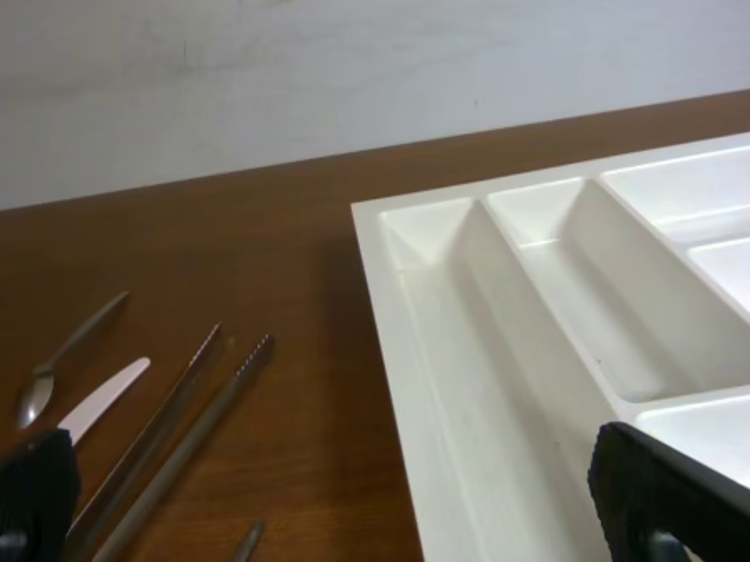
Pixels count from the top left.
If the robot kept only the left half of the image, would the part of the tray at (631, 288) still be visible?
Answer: no
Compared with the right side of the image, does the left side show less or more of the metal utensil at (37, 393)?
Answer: more
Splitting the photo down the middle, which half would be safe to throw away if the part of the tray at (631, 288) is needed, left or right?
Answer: left
